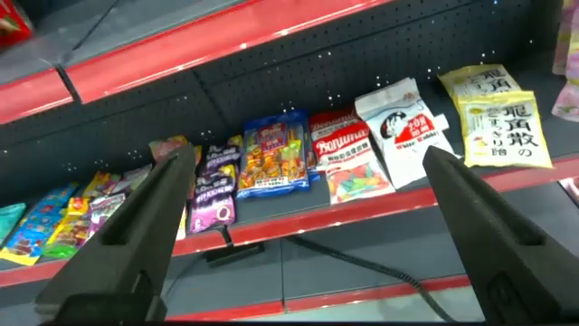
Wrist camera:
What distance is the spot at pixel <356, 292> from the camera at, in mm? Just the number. 852
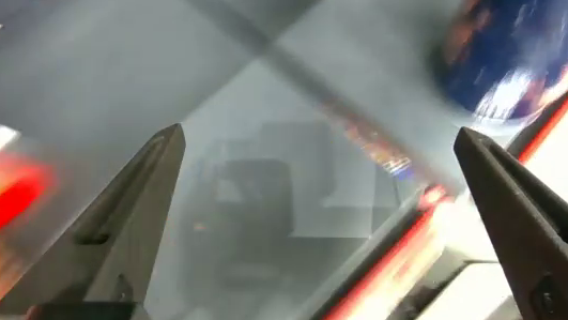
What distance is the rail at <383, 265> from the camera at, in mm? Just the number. 181
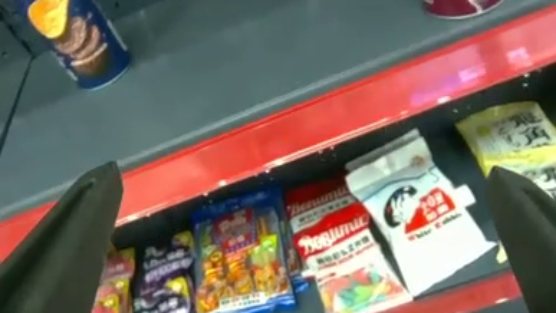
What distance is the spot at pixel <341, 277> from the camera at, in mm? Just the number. 690
